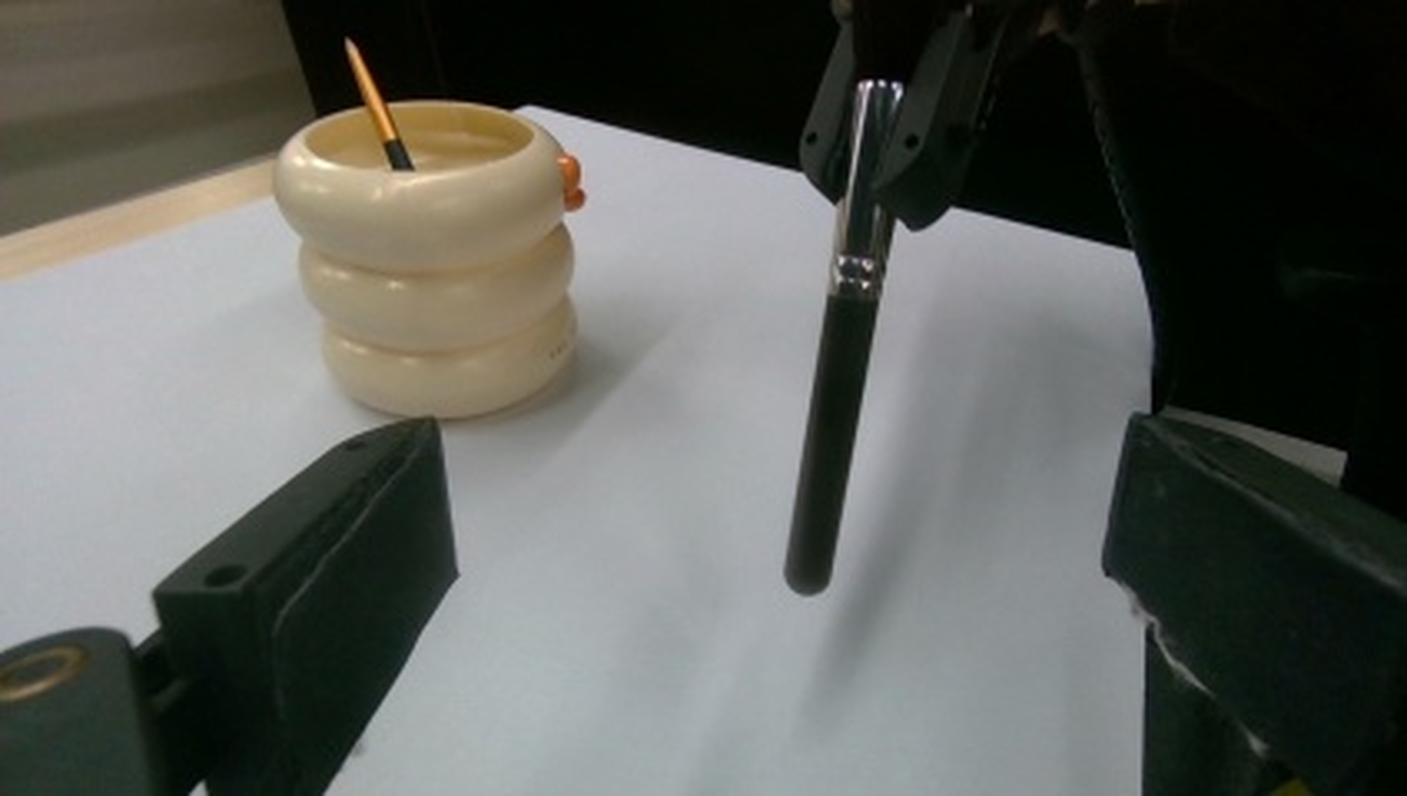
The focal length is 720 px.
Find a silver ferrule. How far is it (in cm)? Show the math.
Position in the image: (861, 220)
Opposite edges: (856, 295), (879, 81)
Span in pixels = √((879 − 856)² + (295 − 81)²) = 215 px
Physical span ≈ 4.6 cm
Depth = focal length × physical span ÷ span in pixels = 720 × 4.6 ÷ 215 = 15.4 cm
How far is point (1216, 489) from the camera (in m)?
0.071
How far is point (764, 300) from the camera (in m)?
0.384
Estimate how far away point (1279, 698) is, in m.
0.065
